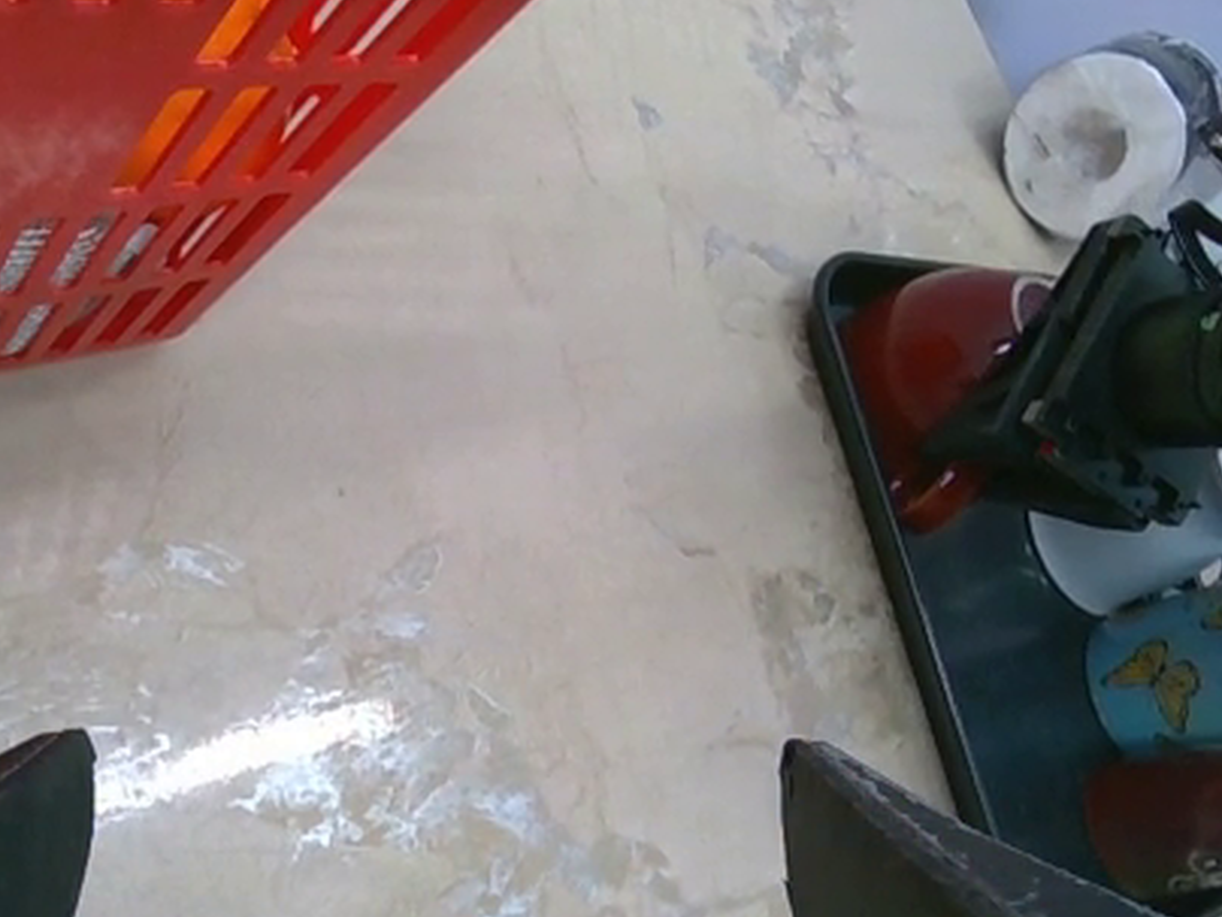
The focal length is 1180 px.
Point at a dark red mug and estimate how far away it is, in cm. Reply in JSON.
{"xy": [933, 337], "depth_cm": 53.4}
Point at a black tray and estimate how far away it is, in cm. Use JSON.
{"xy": [993, 634], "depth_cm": 56.7}
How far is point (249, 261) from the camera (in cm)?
33.8
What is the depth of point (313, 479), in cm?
40.3
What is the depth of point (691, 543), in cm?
48.4
